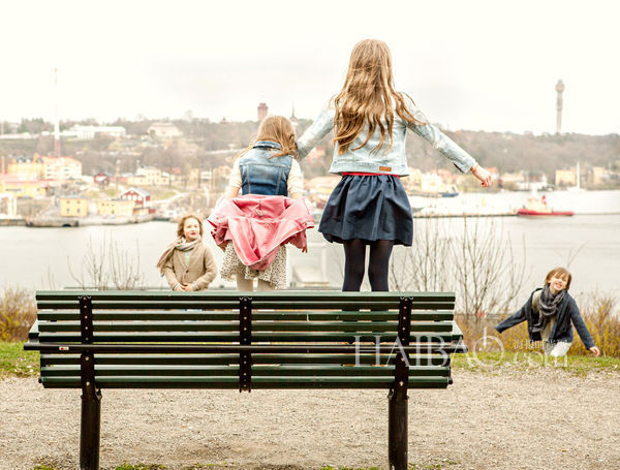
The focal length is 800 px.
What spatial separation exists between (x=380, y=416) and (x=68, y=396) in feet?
6.34

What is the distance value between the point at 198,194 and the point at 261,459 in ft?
104

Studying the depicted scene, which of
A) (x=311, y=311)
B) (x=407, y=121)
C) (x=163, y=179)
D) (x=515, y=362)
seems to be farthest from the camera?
(x=163, y=179)

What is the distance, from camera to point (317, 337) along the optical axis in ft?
10.1

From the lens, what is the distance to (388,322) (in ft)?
10.1

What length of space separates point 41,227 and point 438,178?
3255 cm

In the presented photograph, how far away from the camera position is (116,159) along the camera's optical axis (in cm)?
3984

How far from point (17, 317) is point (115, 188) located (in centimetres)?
3228

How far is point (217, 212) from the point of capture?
4066 millimetres

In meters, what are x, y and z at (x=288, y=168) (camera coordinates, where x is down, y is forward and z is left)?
(-0.34, 4.12, 0.11)

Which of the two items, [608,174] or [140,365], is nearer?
[140,365]

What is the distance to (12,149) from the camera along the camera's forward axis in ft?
148

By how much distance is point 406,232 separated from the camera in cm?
366

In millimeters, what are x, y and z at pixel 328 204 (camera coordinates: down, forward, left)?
(-143, 3713, -84)

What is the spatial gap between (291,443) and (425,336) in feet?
3.96

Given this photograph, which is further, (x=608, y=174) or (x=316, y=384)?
(x=608, y=174)

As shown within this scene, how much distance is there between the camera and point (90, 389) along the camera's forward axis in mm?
3125

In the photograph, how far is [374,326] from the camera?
305 centimetres

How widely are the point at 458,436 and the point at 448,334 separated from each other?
51.5 inches

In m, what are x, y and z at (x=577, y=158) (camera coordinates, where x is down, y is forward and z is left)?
(-3.62, 37.97, -12.63)

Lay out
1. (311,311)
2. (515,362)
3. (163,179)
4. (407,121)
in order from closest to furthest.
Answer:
(311,311) < (407,121) < (515,362) < (163,179)

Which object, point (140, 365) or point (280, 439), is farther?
point (280, 439)

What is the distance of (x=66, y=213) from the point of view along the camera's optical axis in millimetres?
44531
